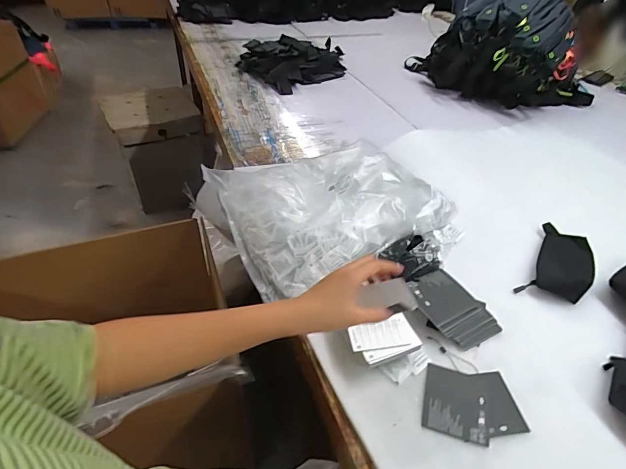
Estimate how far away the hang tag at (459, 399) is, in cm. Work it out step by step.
Edges: (428, 363), (488, 445)
Physical size: about 14.4 cm
Size in the image = sqrt((488 - 428)^2 + (445 - 363)^2) = 102 px
Focal length: about 380 px
Distance = focal length * physical size / size in the image = 380 * 14.4 / 102 = 53.6 cm
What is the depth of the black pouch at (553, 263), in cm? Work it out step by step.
Edges: (548, 222), (516, 294)
Physical size: about 15.7 cm
Size in the image = sqrt((548 - 516)^2 + (294 - 222)^2) = 79 px
Distance = focal length * physical size / size in the image = 380 * 15.7 / 79 = 75.5 cm
